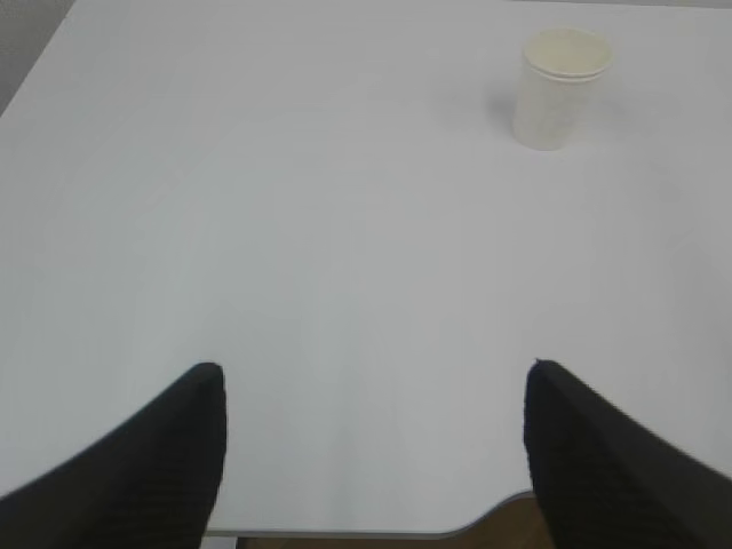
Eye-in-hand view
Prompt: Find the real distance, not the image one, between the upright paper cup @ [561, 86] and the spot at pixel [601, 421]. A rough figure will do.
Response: about 42 cm

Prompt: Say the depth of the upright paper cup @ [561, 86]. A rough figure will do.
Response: about 46 cm

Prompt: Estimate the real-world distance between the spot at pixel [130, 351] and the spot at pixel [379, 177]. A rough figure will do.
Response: about 24 cm

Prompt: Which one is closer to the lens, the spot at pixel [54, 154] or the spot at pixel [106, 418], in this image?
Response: the spot at pixel [106, 418]

